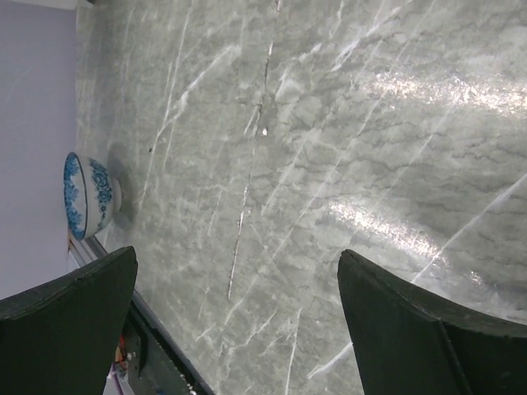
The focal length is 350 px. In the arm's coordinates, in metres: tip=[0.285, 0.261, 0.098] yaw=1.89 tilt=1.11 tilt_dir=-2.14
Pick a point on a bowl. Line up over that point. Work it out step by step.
Bowl: pixel (91, 192)
Going straight down, the gripper lands at: (358, 235)
Gap right in the image ≈ -0.340 m
Gap up in the image ≈ 0.016 m
Image right, in the arm's axes = (cos(yaw), sin(yaw)) = (cos(1.89), sin(1.89)) = (-0.314, 0.949)
Image up, in the arm's axes = (-sin(yaw), cos(yaw)) = (-0.949, -0.314)
Move = gap right × image right + gap up × image up = -0.340 × (-0.314, 0.949) + 0.016 × (-0.949, -0.314) = (0.092, -0.328) m
Goal = tip + move = (0.285, 0.261) + (0.092, -0.328) = (0.377, -0.067) m
Distance to move = √(0.092² + (-0.328)²) = 0.341 m
Lined up before the move (within 0.02 m)? 0.341 ≥ 0.02, so no
